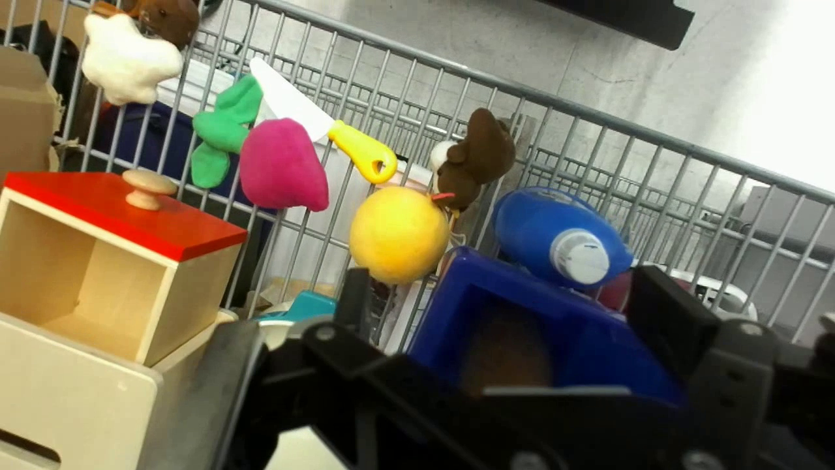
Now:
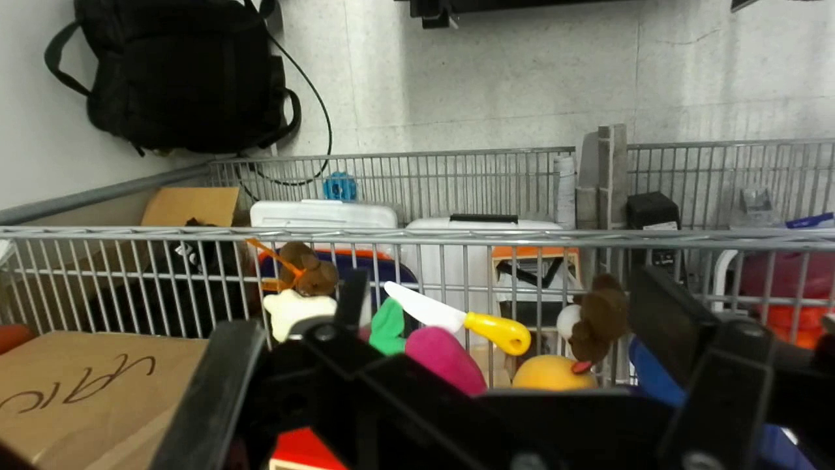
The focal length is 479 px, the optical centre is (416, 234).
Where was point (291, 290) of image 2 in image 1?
[128, 18]
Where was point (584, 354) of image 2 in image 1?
[449, 186]
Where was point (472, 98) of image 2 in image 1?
hidden
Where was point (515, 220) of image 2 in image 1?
[408, 163]
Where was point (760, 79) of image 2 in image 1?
hidden
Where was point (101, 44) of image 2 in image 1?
out of view
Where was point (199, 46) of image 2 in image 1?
out of view
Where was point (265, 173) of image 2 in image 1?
hidden
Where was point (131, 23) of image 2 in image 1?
out of view
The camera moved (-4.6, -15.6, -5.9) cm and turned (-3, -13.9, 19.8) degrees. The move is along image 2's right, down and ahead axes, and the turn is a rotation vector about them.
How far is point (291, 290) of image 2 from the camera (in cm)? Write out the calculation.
In image 1: (128, 18)
Lens distortion: small
Without the rotation = (128, 18) rotated by (3, 13.9, -19.8) degrees = (211, 97)
Disparity in y = 97 - 290 = -193 px
Pixels from centre = 97 - 234 = -137 px
Depth = (focal length * move down - pixels from centre * move ahead) / disparity = (479 * (-15.6) - (-137) * (-5.9)) / (-193) = (-7472.4 - 808.3) / (-193) = -8280.7 / (-193) = 42.9 cm
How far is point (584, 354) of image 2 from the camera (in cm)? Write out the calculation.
In image 1: (449, 186)
Lens distortion: small
Without the rotation = (449, 186) rotated by (3, 13.9, -19.8) degrees = (544, 129)
Disparity in y = 129 - 354 = -225 px
Pixels from centre = 129 - 234 = -105 px
Depth = (focal length * move down - pixels from centre * move ahead) / disparity = (479 * (-15.6) - (-105) * (-5.9)) / (-225) = (-7472.4 - 619.5) / (-225) = -8091.9 / (-225) = 36.0 cm
